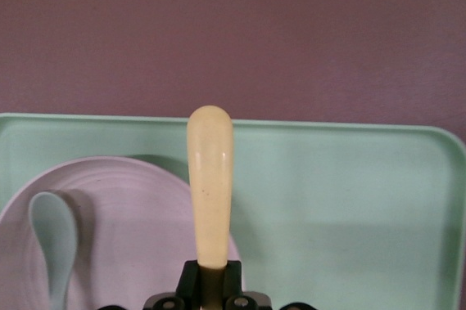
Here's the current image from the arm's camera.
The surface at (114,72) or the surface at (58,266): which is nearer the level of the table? the surface at (114,72)
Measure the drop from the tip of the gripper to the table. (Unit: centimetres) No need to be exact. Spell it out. nine centimetres
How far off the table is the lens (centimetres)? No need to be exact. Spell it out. twenty-four centimetres
